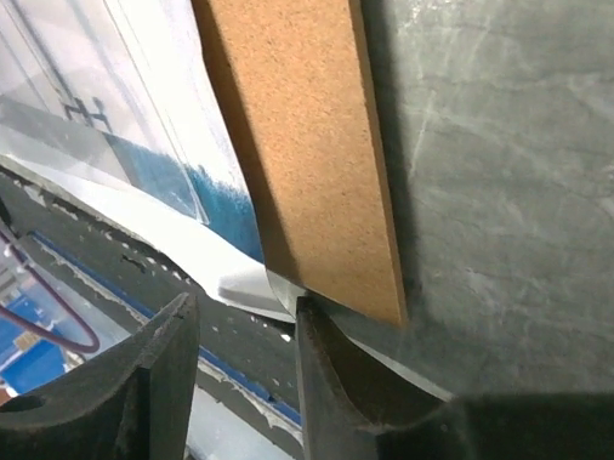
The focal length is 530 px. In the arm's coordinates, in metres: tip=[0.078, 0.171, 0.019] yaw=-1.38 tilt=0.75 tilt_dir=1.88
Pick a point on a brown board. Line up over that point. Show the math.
Brown board: at (295, 104)
Where the gripper would land: (259, 289)
Error right in the image ≈ 0.008 m
Error up in the image ≈ 0.071 m
Image right, in the arm's axes = (cos(yaw), sin(yaw)) = (cos(-1.38), sin(-1.38)) = (0.190, -0.982)
Image up, in the arm's axes = (-sin(yaw), cos(yaw)) = (0.982, 0.190)
Move = error right × image right + error up × image up = 0.008 × (0.190, -0.982) + 0.071 × (0.982, 0.190) = (0.071, 0.006) m
Goal = tip + move = (0.078, 0.171) + (0.071, 0.006) = (0.149, 0.177) m
Length of the move = √(0.071² + 0.006²) = 0.071 m
Lined up already (within 0.02 m)? 0.071 ≥ 0.02, so no
